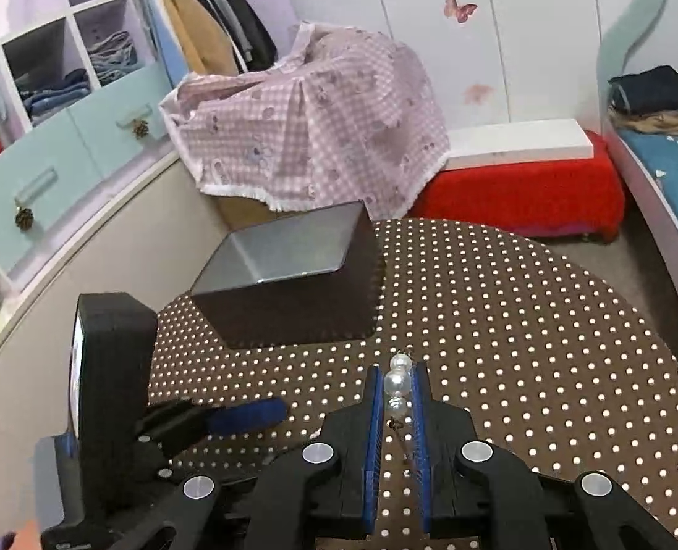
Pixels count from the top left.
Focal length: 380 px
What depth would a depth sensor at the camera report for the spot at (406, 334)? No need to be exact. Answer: 278 millimeters.
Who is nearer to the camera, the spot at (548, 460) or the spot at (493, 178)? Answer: The spot at (548, 460).
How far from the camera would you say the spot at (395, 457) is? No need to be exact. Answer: 206 millimeters.
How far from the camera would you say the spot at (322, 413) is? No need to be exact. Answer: 252 millimeters.
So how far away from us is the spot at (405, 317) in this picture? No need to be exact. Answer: 291 millimeters.
